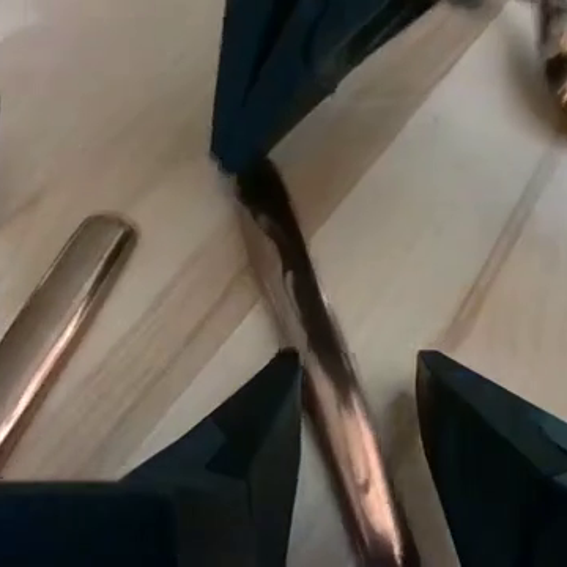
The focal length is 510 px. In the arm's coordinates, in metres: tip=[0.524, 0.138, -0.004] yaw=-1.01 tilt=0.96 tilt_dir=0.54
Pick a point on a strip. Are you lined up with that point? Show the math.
Strip: at (306, 315)
Spot straight below the gripper: (358, 377)
Error right in the picture ~ -0.011 m
Error up in the picture ~ 0.014 m
Picture right, in the arm's axes = (cos(yaw), sin(yaw)) = (cos(-1.01), sin(-1.01)) = (0.532, -0.847)
Picture up, in the arm's axes = (-sin(yaw), cos(yaw)) = (0.847, 0.532)
Move = error right * picture right + error up * picture up = -0.011 * (0.532, -0.847) + 0.014 * (0.847, 0.532) = (0.006, 0.017) m
Goal = tip + move = (0.524, 0.138) + (0.006, 0.017) = (0.530, 0.155) m
Length of the move = sqrt(0.006**2 + 0.017**2) = 0.018 m
Lined up (within 0.02 m)? 0.018 < 0.02, so yes
